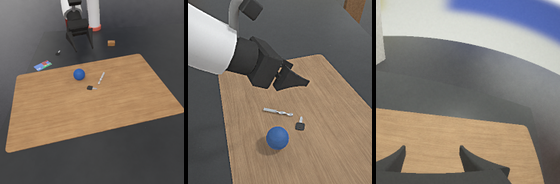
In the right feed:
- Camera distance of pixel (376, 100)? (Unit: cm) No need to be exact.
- 45 cm
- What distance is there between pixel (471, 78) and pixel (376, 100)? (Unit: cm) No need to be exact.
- 196 cm
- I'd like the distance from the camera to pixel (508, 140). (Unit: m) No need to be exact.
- 0.43 m
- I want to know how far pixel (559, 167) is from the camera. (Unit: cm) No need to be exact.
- 121 cm
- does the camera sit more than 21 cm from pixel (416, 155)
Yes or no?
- yes
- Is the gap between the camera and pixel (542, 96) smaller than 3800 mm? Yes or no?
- yes
